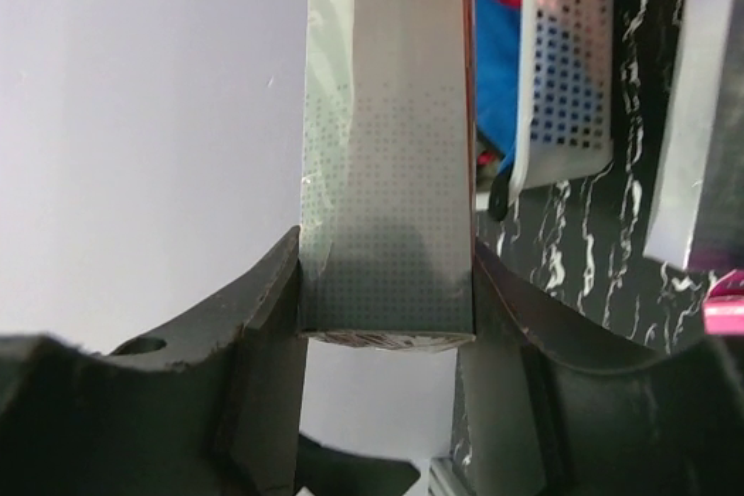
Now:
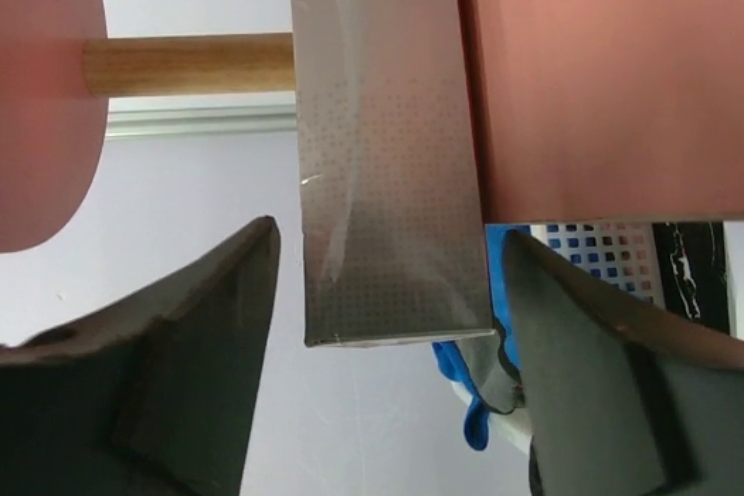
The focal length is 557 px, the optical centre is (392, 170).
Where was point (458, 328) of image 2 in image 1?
moved
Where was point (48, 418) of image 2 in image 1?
on the gripper
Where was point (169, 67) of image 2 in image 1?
out of view
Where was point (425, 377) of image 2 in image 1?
hidden
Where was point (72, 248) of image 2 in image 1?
[37, 27]
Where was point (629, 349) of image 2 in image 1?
on the gripper
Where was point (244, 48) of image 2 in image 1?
out of view
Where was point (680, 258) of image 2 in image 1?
[631, 64]
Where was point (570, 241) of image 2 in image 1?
[550, 29]
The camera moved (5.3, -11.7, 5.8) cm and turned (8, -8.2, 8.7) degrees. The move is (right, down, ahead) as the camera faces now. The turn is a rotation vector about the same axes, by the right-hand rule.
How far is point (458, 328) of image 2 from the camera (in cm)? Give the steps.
Same point in image 1: it moved, so can't triangulate
Estimated depth ~ 11.5 cm
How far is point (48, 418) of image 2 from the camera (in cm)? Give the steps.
Same point in image 1: it moves with the camera, so can't triangulate
Estimated depth ~ 5.3 cm
